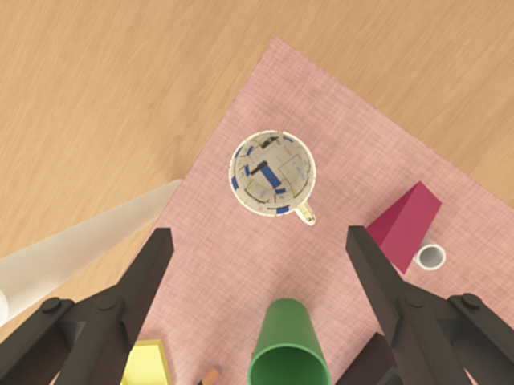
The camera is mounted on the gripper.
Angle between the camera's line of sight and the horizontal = 77°
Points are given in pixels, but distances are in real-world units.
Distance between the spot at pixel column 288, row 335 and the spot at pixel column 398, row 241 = 15.6 centimeters
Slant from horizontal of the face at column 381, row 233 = 90°
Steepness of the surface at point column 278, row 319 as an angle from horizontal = 83°
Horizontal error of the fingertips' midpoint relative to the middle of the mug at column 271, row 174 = 0.5 centimeters
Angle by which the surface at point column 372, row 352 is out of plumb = 0°
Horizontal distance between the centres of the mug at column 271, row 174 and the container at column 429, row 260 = 20.8 centimeters
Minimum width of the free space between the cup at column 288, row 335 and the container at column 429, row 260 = 14.4 centimeters
